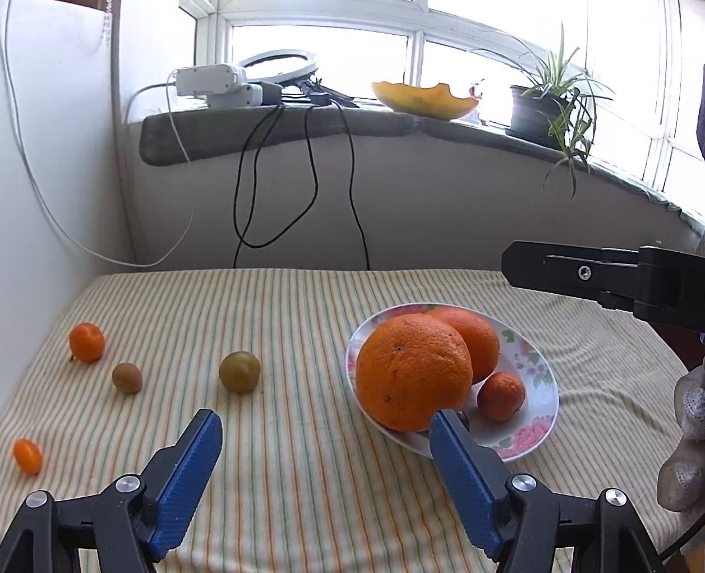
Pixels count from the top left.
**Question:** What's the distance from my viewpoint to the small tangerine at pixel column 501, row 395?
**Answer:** Its depth is about 22.4 centimeters.

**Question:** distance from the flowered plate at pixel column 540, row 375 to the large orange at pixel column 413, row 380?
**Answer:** Roughly 15.1 centimeters.

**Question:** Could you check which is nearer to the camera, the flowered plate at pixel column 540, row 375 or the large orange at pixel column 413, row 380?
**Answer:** Should be the large orange.

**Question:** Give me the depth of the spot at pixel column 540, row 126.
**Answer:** Approximately 54.8 centimeters.

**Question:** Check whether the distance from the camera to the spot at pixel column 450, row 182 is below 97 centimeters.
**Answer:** Yes

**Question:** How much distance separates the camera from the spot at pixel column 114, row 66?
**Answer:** The camera is 35.2 centimeters from the spot at pixel column 114, row 66.

